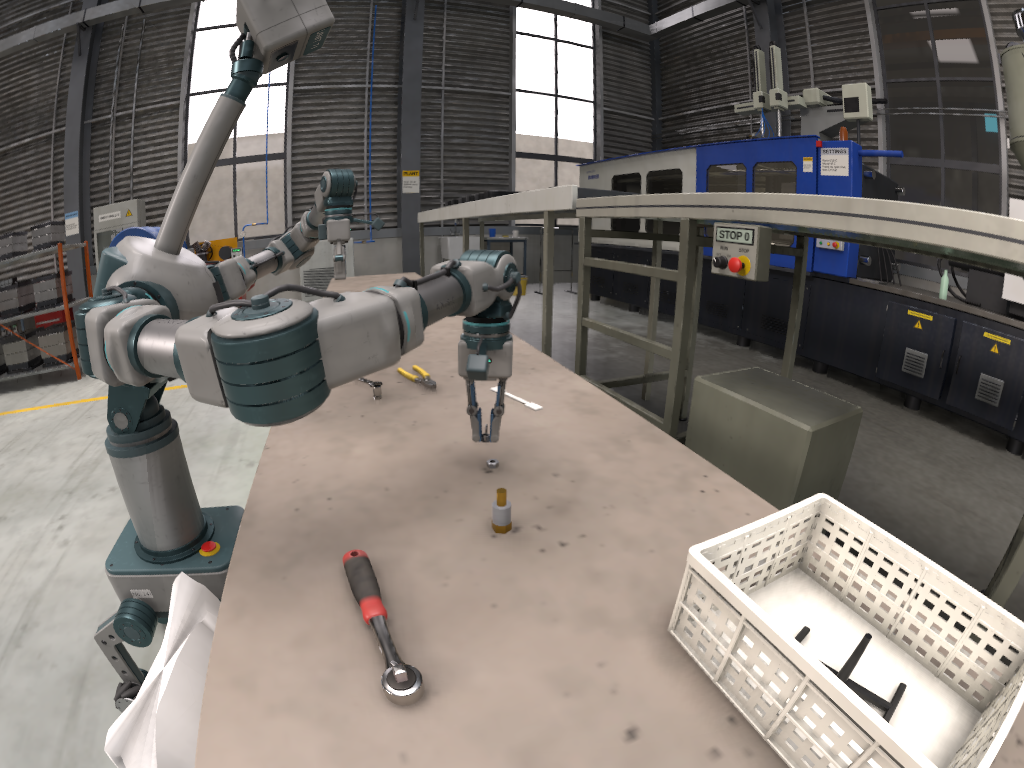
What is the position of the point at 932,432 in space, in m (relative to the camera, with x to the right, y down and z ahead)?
(2.680, 0.309, 2.129)

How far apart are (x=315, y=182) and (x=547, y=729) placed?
7.673 meters

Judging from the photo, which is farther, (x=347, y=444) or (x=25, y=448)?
(x=25, y=448)

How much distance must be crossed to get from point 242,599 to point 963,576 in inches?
80.10

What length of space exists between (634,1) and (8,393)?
1188.5cm

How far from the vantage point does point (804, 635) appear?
338 millimetres

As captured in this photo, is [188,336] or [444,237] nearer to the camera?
[188,336]

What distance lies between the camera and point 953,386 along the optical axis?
209.6 cm

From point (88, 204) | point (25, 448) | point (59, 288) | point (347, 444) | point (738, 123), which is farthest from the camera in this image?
point (738, 123)

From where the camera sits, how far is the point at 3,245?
239.6 centimetres

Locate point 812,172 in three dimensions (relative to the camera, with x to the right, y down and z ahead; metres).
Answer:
(2.330, -1.640, 2.859)

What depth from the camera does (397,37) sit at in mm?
6051

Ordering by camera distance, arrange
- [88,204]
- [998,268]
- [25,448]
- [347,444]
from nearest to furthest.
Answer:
[347,444], [998,268], [25,448], [88,204]

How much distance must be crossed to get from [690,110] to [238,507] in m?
9.387

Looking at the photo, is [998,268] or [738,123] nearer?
[998,268]

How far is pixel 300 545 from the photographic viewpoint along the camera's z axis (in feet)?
1.628

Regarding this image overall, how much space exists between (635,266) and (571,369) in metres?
1.735

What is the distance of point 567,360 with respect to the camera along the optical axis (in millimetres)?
3518

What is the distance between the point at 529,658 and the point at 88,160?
8768 millimetres

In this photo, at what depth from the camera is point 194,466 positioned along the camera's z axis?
1.827m

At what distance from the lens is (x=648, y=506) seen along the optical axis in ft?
1.937

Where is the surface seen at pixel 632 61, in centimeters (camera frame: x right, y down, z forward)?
(243.4, -651.5, 770.6)

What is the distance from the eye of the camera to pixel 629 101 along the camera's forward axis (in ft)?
26.132
